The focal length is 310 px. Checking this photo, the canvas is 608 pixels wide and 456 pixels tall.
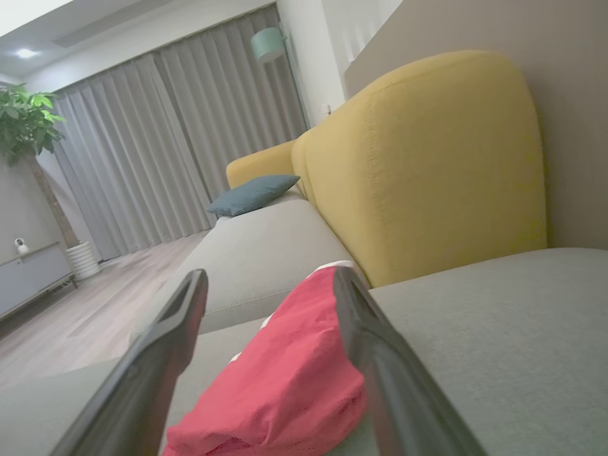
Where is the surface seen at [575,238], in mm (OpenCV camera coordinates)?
(455, 19, 564)

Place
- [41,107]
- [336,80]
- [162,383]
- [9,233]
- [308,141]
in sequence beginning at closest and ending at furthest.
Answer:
[162,383] → [308,141] → [336,80] → [9,233] → [41,107]

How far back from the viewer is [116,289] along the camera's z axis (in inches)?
90.34

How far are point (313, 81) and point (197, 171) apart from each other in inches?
72.25

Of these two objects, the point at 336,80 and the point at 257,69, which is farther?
the point at 257,69

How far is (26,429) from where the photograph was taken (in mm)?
324

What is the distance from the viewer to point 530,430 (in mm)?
211

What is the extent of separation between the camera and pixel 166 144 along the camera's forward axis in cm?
361.1

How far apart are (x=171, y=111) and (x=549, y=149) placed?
3754 mm

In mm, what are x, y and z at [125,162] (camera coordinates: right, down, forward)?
(-2155, -802, 3611)

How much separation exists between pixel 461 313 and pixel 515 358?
0.083m

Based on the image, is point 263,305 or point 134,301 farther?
point 134,301

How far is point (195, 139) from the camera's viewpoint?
11.992 feet

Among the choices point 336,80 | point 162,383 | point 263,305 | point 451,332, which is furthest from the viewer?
point 336,80

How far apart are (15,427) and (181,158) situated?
3665mm

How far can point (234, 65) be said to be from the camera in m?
3.543

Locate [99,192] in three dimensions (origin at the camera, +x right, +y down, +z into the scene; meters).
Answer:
(-2.554, -0.450, 3.654)

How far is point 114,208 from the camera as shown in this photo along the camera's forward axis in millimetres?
3712

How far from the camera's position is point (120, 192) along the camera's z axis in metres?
3.680

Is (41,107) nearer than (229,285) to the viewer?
No

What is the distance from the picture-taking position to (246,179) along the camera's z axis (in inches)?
115.33

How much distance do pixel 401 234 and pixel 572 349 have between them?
1.056 feet

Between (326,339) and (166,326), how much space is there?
0.629 feet
